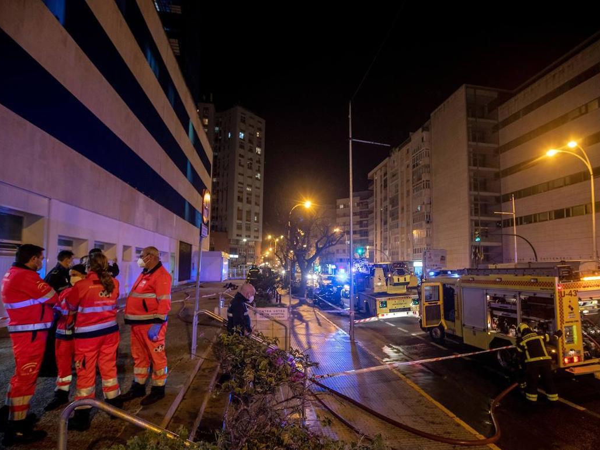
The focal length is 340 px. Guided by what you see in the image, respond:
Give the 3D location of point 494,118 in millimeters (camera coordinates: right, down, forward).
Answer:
(25992, -14196, 43054)

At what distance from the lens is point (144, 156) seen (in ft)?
68.1

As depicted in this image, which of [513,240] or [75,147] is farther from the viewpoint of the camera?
[513,240]

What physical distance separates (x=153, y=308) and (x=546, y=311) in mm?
7583

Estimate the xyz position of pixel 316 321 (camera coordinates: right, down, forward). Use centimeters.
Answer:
(74, 415, 1436)

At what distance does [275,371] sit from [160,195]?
24228 mm

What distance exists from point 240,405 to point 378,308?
11.4 metres

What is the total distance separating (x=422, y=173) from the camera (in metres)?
52.1

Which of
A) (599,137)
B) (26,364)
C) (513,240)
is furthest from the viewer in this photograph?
(513,240)

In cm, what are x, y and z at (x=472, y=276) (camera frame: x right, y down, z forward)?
(451, 135, 844)

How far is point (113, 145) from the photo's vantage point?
16.6 m

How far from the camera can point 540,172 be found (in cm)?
3486

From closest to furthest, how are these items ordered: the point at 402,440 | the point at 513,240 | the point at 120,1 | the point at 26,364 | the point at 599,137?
the point at 26,364 < the point at 402,440 < the point at 120,1 < the point at 599,137 < the point at 513,240

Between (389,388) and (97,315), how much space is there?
17.1ft

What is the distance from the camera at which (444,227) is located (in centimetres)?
4563

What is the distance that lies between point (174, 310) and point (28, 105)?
8.63 meters

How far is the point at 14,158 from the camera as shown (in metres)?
10.2

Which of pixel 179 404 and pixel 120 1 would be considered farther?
pixel 120 1

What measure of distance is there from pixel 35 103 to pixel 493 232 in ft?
149

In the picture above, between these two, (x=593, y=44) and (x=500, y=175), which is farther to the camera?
(x=500, y=175)

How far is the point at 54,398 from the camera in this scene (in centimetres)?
454

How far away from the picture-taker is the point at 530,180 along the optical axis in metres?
36.5

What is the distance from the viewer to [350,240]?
11228 mm
